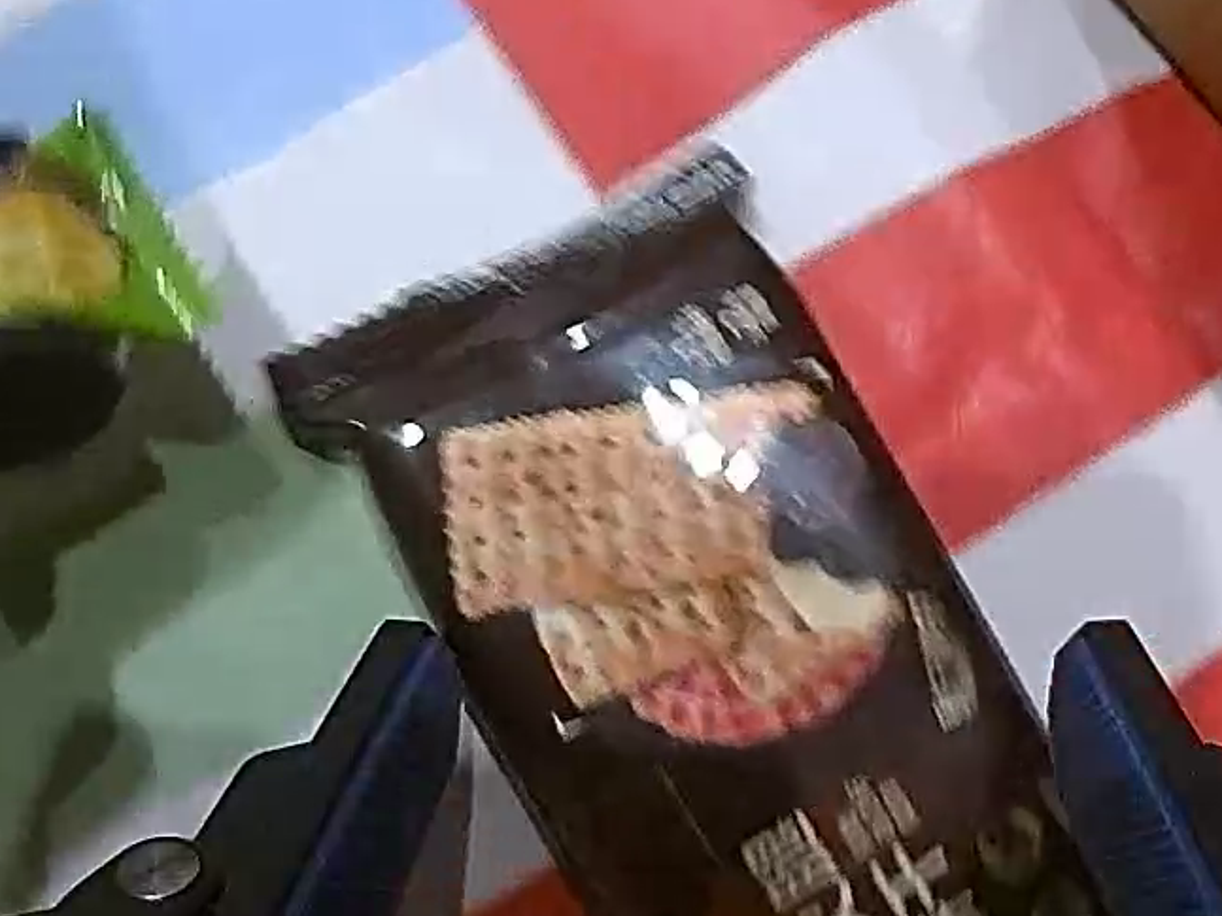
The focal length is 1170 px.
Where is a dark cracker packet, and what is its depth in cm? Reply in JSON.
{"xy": [752, 709], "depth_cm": 11.8}
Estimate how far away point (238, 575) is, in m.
0.128
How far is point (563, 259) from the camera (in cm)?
13.7
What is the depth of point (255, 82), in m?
0.147
